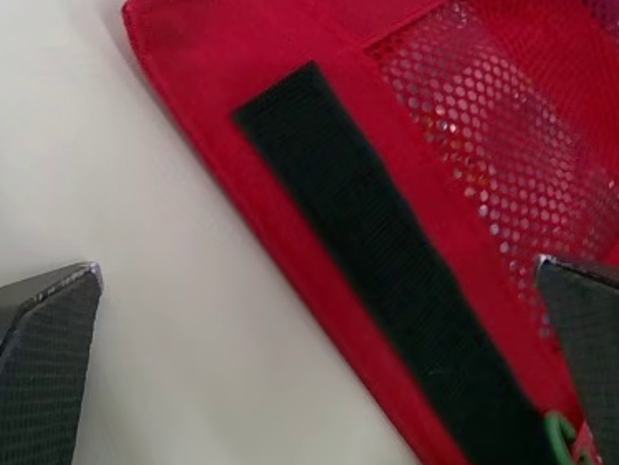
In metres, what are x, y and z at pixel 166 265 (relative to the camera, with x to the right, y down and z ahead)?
(-0.024, 0.006, 0.106)

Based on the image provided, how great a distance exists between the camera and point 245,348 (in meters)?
0.111

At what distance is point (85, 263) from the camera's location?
3.78 inches

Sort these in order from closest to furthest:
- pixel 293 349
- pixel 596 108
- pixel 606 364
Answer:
pixel 606 364, pixel 293 349, pixel 596 108

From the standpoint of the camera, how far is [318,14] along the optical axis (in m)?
0.141

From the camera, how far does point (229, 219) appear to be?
11.6cm

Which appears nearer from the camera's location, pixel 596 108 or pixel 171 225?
pixel 171 225

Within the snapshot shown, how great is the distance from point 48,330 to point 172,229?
0.036 meters

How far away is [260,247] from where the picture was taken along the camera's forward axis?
119 mm

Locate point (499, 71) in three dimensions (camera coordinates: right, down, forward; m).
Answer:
(0.048, -0.041, 0.168)

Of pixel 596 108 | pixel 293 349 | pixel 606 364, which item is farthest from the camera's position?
pixel 596 108

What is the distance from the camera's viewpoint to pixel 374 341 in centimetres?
12.6

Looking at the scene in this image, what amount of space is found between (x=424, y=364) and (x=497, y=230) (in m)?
0.037

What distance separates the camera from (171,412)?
0.099 m

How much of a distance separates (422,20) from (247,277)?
0.083 metres

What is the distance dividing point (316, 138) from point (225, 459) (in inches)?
2.42

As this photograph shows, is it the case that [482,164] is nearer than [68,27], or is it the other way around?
[68,27]

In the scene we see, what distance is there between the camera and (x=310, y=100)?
5.07 inches

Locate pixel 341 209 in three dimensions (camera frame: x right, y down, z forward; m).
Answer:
(0.006, -0.004, 0.127)

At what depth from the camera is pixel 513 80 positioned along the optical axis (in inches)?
6.76

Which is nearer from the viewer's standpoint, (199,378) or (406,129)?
(199,378)

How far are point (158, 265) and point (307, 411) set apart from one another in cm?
3.6

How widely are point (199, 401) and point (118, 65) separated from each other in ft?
0.194
